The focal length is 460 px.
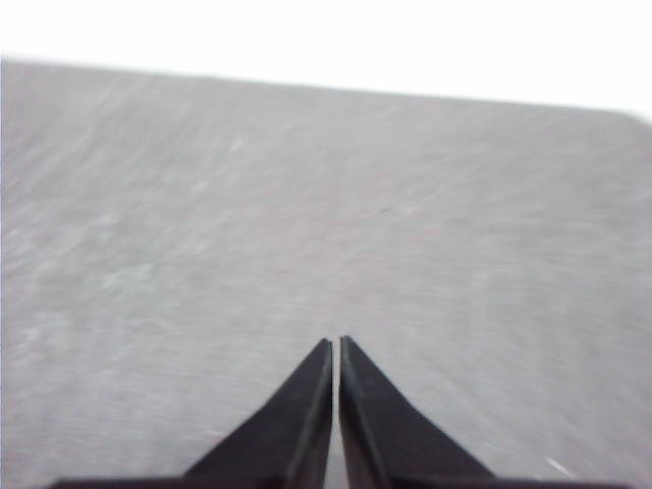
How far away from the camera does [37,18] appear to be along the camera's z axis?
63.4 cm

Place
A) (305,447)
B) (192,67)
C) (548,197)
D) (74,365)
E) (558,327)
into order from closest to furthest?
(305,447), (74,365), (558,327), (548,197), (192,67)

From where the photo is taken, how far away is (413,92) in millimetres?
661

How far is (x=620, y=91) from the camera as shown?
636mm

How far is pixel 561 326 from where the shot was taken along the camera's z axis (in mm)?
348

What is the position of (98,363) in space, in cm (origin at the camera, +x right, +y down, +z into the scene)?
(-15.3, 7.8, 30.0)

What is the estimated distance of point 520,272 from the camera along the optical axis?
391 millimetres

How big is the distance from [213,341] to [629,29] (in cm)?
62.8

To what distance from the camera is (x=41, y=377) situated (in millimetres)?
290

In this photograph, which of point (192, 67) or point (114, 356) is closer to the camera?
point (114, 356)

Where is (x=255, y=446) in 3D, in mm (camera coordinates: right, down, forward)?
(-13, 33, 74)

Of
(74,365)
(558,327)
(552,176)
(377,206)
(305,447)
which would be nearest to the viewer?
(305,447)

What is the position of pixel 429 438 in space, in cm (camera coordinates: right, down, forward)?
(1.6, 3.2, 7.6)

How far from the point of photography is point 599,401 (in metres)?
0.301

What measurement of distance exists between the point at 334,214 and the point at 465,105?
0.320m

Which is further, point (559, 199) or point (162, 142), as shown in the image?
point (162, 142)

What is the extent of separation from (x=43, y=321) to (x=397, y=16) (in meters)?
0.526

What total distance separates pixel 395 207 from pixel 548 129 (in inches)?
11.26

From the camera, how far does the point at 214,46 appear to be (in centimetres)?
64.1

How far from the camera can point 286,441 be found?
0.247 ft

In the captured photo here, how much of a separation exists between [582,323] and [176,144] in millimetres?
435

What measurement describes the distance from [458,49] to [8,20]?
2.049 feet

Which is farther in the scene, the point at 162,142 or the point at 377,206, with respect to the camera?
the point at 162,142
